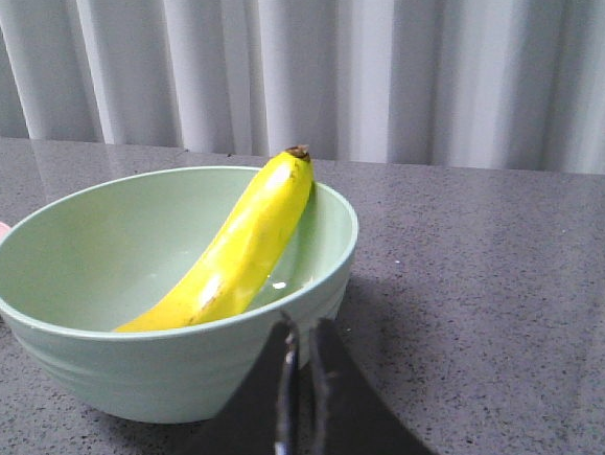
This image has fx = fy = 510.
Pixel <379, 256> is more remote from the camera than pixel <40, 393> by 13.7 centimetres.
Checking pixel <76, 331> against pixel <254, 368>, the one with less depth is pixel <254, 368>.
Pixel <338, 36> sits 63.6 centimetres from the camera.
